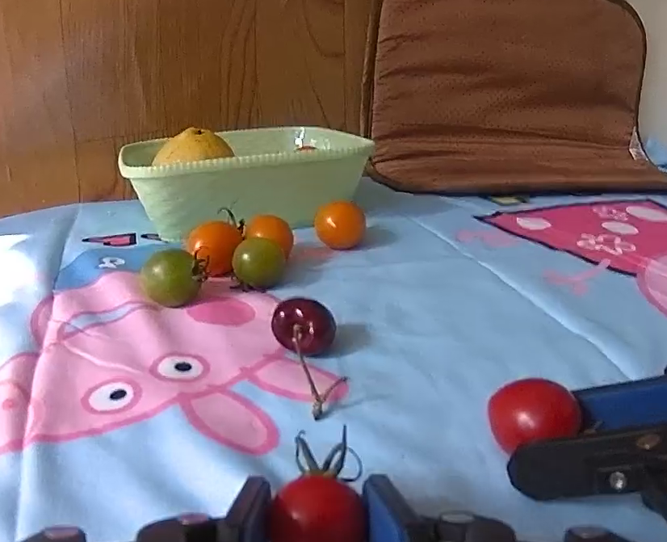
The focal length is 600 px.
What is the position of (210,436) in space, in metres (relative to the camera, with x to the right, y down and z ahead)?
(-0.042, 0.056, 0.198)

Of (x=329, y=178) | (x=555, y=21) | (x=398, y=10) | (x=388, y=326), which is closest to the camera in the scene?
(x=388, y=326)

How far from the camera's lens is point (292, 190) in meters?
0.388

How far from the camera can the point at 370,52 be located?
577mm

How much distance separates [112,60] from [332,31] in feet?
0.697

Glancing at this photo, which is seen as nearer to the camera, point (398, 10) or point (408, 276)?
point (408, 276)

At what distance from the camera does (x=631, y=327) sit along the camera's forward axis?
27.3 centimetres

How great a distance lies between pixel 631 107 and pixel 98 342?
708 mm

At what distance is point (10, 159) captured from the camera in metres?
0.510

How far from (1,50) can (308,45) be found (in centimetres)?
29.3

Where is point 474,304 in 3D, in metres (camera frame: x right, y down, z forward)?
(0.070, 0.016, 0.293)

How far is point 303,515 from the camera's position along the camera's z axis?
0.132 meters

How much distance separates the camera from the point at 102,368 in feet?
0.776

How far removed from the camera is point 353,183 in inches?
16.14

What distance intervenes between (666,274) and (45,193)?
1.705ft

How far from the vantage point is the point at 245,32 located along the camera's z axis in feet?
1.771

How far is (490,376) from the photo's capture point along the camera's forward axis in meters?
0.235

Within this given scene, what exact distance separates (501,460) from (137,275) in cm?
22.3

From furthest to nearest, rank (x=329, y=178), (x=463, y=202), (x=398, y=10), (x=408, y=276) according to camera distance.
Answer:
(x=398, y=10), (x=463, y=202), (x=329, y=178), (x=408, y=276)

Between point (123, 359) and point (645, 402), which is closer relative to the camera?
point (645, 402)

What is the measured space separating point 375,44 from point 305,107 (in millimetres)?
95

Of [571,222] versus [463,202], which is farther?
[463,202]

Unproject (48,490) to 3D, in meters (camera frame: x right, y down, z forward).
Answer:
(-0.092, 0.068, 0.168)
